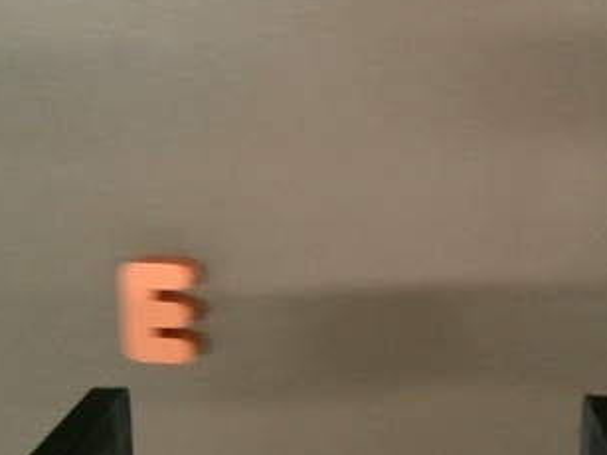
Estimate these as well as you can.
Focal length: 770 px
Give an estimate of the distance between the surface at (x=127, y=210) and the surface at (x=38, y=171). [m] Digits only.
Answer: 0.030
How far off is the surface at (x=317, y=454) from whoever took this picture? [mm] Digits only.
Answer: 249
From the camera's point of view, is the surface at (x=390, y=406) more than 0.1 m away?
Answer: Yes
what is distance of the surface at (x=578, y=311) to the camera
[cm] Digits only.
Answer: 22.0
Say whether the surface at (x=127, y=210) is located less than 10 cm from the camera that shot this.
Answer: No
